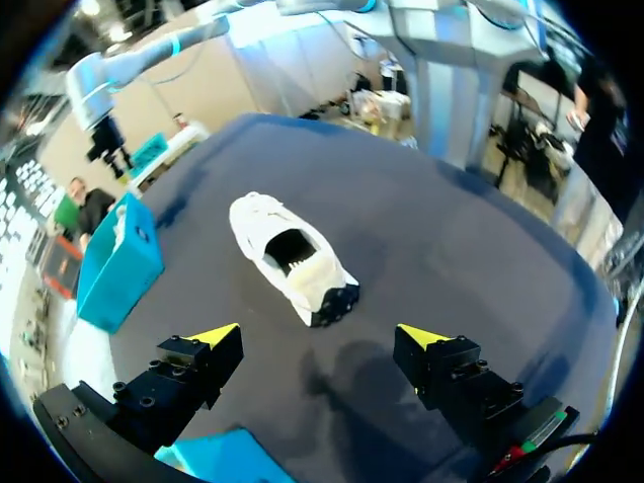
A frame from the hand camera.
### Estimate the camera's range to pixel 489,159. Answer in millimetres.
Pixel 489,159 sits about 1263 millimeters away.

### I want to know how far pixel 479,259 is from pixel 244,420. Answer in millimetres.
The distance is about 441 millimeters.

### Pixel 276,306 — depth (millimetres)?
Approximately 316 millimeters.

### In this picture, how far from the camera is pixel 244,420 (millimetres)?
That's 215 millimeters.

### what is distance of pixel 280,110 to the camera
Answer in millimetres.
Roughly 2064 millimeters from the viewpoint.

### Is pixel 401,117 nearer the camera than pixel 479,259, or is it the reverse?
Pixel 479,259 sits closer.

